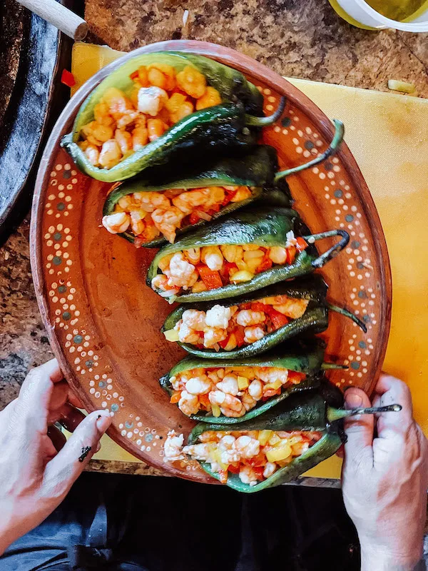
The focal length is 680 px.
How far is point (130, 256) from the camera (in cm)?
50.8
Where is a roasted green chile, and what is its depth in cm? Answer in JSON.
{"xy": [190, 128], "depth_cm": 42.4}
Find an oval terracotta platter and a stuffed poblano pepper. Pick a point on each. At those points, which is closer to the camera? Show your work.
Oval terracotta platter: at (134, 315), depth ≈ 51.6 cm
Stuffed poblano pepper: at (199, 194), depth ≈ 44.3 cm
Comparison: 44.3 < 51.6
Answer: stuffed poblano pepper
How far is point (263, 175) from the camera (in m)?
0.456
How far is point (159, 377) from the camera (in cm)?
52.3
